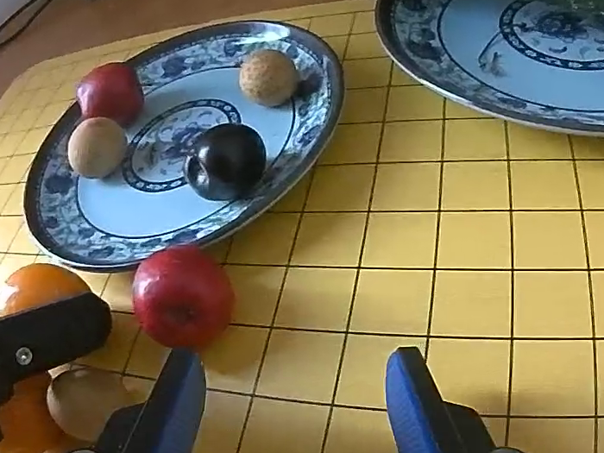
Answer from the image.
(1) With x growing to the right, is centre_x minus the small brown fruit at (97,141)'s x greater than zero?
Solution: yes
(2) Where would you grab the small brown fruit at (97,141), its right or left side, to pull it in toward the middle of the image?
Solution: right
